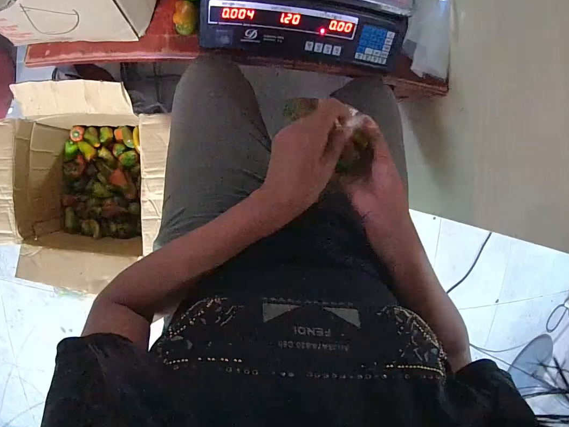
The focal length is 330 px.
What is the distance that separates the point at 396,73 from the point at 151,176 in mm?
512

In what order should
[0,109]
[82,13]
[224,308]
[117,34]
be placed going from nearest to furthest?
[224,308], [82,13], [117,34], [0,109]

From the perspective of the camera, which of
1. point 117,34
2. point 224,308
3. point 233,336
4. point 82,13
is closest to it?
point 233,336

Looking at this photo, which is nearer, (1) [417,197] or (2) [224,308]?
(2) [224,308]

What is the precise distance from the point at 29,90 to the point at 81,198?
379 millimetres

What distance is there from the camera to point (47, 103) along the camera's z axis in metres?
0.54

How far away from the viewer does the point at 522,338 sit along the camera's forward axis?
47.79 inches

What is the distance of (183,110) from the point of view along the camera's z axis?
1.568ft

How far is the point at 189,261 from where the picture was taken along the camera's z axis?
1.085ft

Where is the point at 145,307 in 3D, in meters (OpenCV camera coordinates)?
(-0.154, 0.107, 0.337)

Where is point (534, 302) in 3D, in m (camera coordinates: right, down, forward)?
(1.174, 0.434, 1.183)

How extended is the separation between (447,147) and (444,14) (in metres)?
0.28

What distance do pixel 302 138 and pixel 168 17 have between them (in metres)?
0.38

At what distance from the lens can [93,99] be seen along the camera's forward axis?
1.779 ft

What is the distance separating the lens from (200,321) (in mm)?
238

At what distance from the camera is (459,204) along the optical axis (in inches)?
21.63

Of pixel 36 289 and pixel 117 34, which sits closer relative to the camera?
pixel 117 34

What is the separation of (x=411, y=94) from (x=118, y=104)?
2.065ft

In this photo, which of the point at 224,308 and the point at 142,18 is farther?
the point at 142,18

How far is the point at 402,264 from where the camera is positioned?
36.0 cm

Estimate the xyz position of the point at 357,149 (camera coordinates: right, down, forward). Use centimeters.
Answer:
(9.4, -8.0, 41.0)

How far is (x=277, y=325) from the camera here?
0.795 feet

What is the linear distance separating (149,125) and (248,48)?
0.25m
